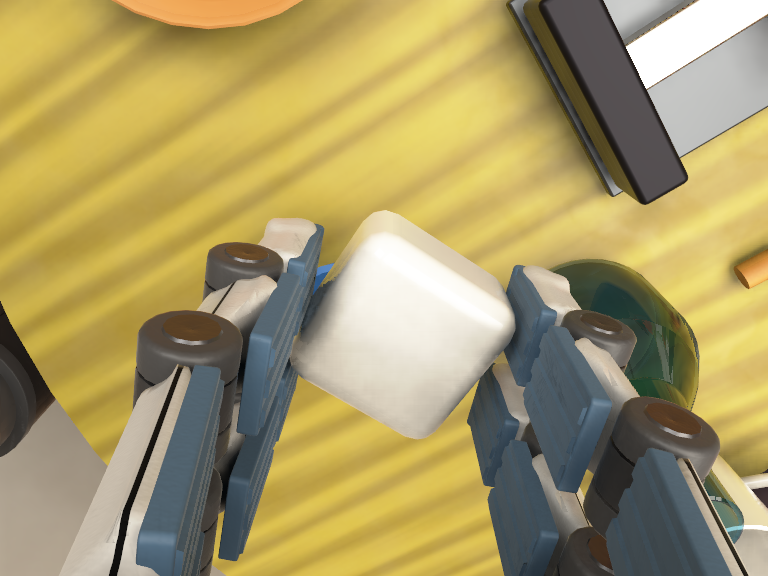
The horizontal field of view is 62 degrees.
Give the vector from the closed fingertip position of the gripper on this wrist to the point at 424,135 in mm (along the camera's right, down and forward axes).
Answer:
(22, -117, 267)

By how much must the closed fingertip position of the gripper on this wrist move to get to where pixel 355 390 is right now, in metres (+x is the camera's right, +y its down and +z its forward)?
(-0.010, 0.005, -0.006)

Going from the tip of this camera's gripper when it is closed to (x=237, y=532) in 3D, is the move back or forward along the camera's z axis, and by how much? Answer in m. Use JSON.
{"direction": "back", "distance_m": 0.034}

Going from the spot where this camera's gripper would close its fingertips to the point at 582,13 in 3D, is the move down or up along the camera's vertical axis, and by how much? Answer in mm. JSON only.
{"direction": "up", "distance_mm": 159}

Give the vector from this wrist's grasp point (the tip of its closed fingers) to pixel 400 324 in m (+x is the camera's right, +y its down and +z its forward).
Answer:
(0.000, -0.010, -0.013)

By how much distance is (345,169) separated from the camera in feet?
1.393

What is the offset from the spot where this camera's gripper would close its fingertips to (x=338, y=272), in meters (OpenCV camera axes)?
(-0.014, -0.022, -0.009)

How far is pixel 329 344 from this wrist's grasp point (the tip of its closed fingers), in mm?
20

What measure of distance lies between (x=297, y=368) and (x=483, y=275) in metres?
0.048

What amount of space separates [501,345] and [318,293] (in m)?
0.044

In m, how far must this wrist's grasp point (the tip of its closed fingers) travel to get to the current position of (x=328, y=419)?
0.365

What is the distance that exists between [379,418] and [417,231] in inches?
1.71

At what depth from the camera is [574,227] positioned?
437 mm

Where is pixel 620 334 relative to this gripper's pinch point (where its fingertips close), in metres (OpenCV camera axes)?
(0.043, -0.009, -0.020)

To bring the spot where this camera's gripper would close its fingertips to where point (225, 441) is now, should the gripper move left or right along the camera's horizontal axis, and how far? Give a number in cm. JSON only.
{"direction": "left", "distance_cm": 2.9}

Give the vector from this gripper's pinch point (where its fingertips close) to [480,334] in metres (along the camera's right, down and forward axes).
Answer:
(0.017, -0.008, -0.012)

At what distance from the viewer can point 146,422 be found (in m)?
0.080

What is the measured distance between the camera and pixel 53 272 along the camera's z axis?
45.6 centimetres

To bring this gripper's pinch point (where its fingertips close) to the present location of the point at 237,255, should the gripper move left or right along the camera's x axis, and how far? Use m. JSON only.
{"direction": "left", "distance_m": 0.032}

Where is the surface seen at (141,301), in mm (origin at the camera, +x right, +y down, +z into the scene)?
(-176, 10, 464)
